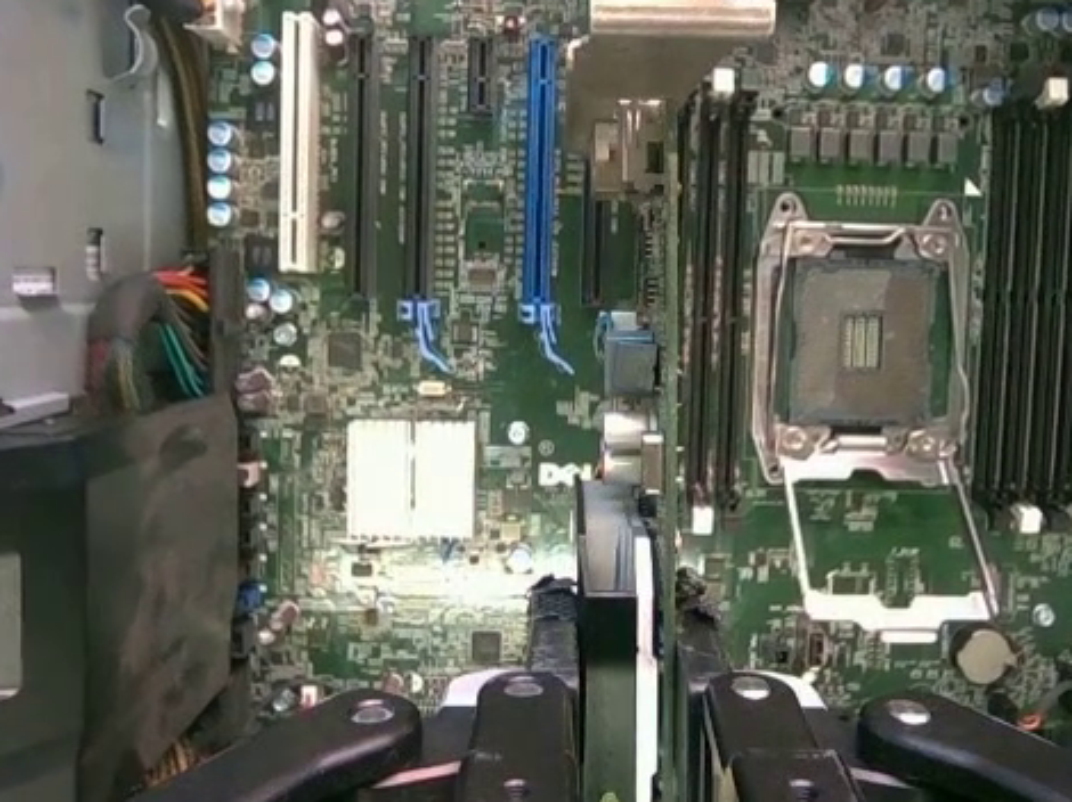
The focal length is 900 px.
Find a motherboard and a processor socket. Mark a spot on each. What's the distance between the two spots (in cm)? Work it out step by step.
Motherboard: at (874, 249), depth ≈ 31.6 cm
Processor socket: at (858, 386), depth ≈ 31.8 cm
Difference in the image plane ≈ 4.9 cm
Depth difference = 31.8 - 31.6 = 0.2 cm
Distance = √(difference in the image plane² + depth difference²) = √(4.9² + 0.2²) = 4.9 cm
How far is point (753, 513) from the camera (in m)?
0.322
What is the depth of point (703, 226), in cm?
31.3
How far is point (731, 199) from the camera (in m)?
0.313
